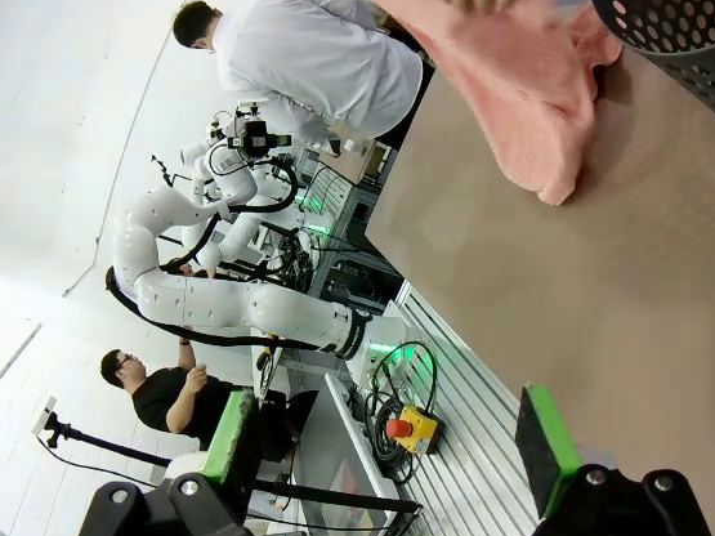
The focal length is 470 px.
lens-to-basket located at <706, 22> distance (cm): 30.5
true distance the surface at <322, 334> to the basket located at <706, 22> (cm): 97.8
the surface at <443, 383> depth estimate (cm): 94.3
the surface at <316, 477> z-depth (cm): 127.2
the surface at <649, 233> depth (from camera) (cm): 42.5
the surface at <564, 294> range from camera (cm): 52.2
